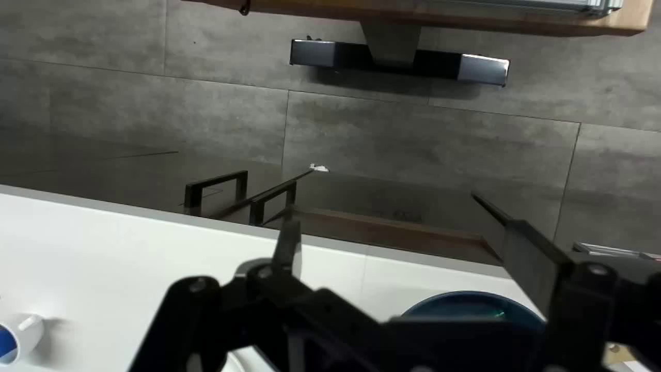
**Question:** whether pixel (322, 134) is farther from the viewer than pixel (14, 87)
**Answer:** no

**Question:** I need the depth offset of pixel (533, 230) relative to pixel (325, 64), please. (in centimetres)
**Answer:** -109 cm

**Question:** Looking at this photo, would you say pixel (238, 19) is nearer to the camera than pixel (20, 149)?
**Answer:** no

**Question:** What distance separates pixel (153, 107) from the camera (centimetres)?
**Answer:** 148 cm

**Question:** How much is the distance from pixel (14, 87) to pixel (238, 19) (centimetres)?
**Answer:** 103 cm

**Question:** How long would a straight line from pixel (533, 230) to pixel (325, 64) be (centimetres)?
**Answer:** 117 cm

